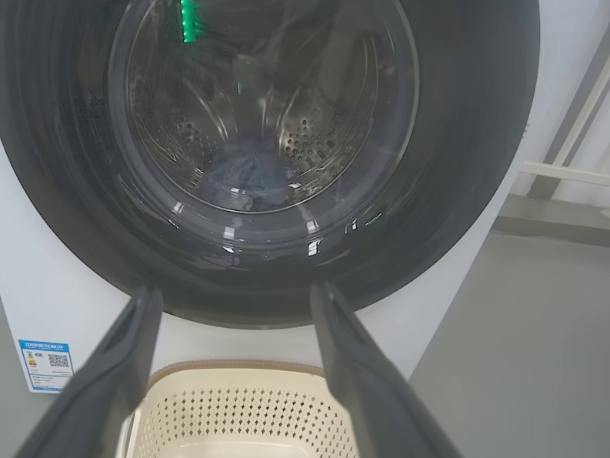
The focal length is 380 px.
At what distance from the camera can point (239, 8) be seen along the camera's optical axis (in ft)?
1.049

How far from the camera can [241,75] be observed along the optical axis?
1.188 ft

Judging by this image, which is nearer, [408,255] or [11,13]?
[11,13]

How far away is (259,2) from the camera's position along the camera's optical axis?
0.319m

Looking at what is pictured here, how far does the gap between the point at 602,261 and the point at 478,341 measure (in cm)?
74.0

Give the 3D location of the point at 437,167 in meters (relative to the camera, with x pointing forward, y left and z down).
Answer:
(0.380, -0.125, -0.059)

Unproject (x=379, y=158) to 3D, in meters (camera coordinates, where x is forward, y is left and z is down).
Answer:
(0.396, -0.074, -0.071)

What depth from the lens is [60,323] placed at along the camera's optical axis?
0.434 meters

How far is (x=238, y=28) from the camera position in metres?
0.333

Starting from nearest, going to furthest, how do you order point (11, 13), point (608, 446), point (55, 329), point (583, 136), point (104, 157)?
point (11, 13) → point (104, 157) → point (55, 329) → point (608, 446) → point (583, 136)

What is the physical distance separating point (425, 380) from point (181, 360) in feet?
1.438

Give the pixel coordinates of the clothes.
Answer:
(248,178)

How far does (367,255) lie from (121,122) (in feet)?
0.929

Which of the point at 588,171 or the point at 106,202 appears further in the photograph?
the point at 588,171

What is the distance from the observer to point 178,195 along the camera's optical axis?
1.297 feet

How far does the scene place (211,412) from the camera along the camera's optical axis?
0.507 meters

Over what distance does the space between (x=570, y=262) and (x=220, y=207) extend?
48.79 inches

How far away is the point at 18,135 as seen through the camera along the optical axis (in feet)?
0.926
